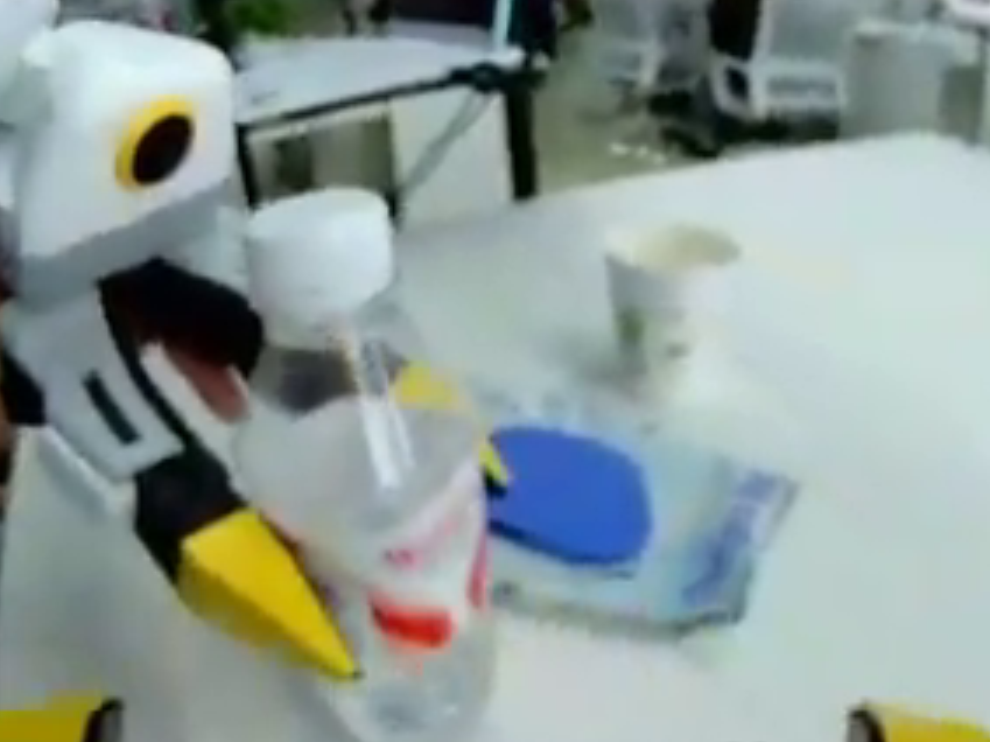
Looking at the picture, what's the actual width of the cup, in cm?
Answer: Around 5.1cm
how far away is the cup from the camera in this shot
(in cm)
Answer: Around 36.5cm
